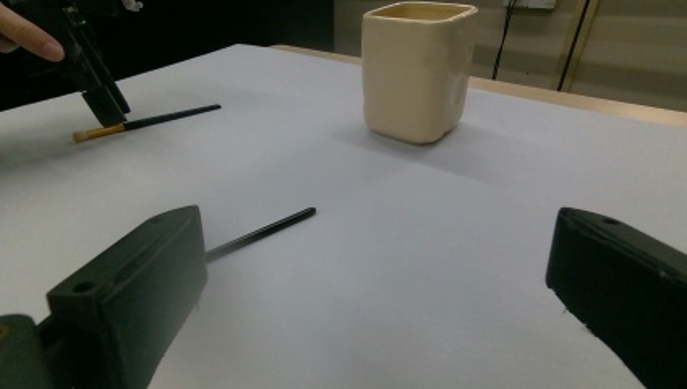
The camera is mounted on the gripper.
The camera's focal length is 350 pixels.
The cream square-sided ceramic cup seen at (x=415, y=68) appears at a camera distance of 28.6 cm.
The distance of the surface at (x=512, y=321) from the cream square-sided ceramic cup seen at (x=415, y=68) is about 20.0 cm.
The surface at (x=645, y=276) lies at roughly 6.5 cm from the camera.
The camera sees the surface at (x=83, y=91) at a depth of 33.6 cm.
Measured point to point, the surface at (x=156, y=107) and the surface at (x=645, y=276) are 49.4 cm apart.
